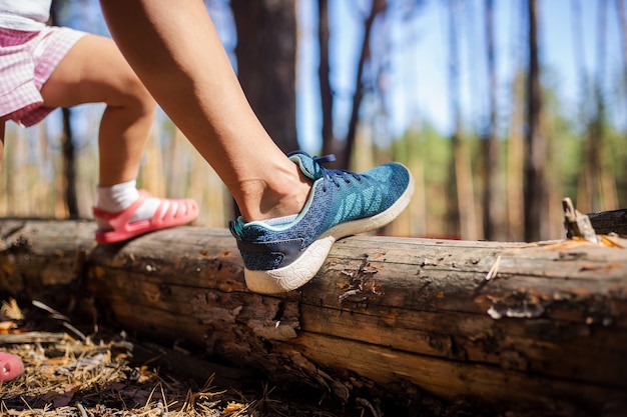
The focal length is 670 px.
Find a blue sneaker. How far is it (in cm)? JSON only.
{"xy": [319, 221], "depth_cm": 80.6}
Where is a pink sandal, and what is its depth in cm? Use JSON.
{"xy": [144, 225], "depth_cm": 110.1}
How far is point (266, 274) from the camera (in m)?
0.782
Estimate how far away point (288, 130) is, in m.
1.630
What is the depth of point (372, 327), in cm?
77.6
